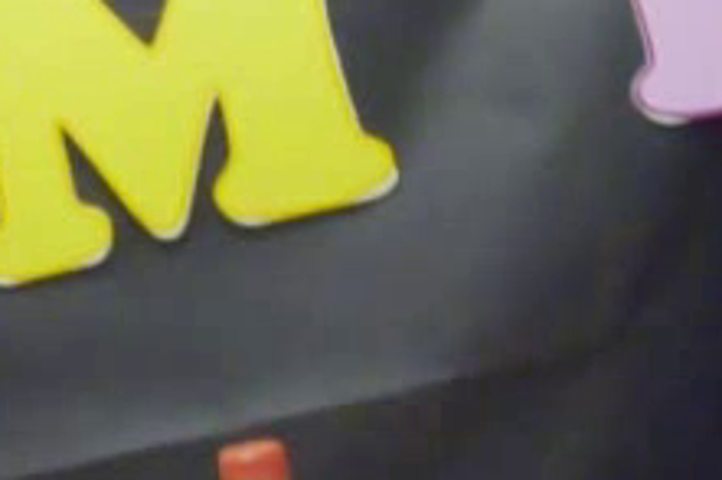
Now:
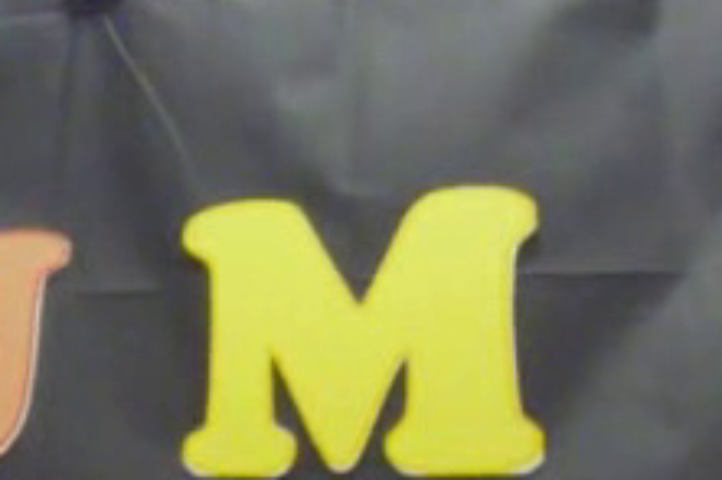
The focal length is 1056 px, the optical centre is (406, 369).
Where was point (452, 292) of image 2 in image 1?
[255, 14]
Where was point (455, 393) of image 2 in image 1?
[283, 122]
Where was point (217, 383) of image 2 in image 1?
[3, 172]
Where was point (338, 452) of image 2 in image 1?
[162, 217]
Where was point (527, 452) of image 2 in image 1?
[378, 171]
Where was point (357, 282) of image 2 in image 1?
[142, 24]
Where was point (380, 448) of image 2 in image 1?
[211, 202]
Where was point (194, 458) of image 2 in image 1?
out of view
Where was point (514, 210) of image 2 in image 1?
out of view
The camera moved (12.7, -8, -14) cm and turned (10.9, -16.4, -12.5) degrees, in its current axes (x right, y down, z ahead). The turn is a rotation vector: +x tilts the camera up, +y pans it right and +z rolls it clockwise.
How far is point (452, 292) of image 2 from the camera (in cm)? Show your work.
In image 1: (255, 14)
Lens distortion: too large to triangulate
Estimated depth ≈ 102.9 cm
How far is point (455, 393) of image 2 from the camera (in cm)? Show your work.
In image 1: (283, 122)
Lens distortion: too large to triangulate
Estimated depth ≈ 101.1 cm
